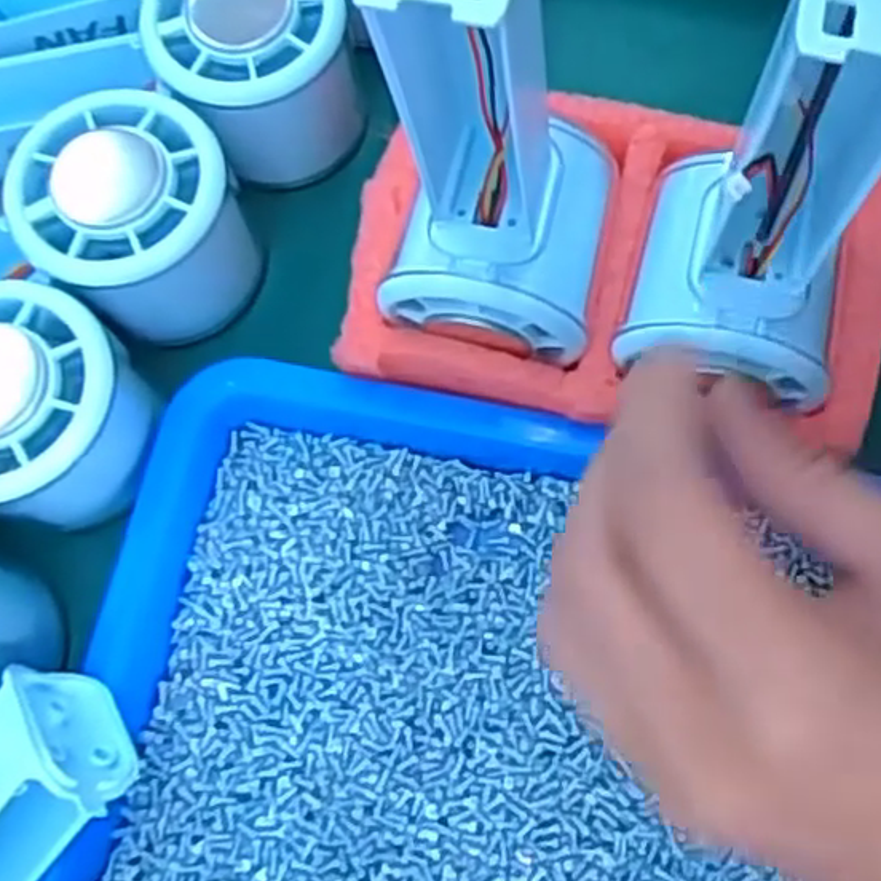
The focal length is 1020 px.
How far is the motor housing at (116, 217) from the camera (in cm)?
29.5
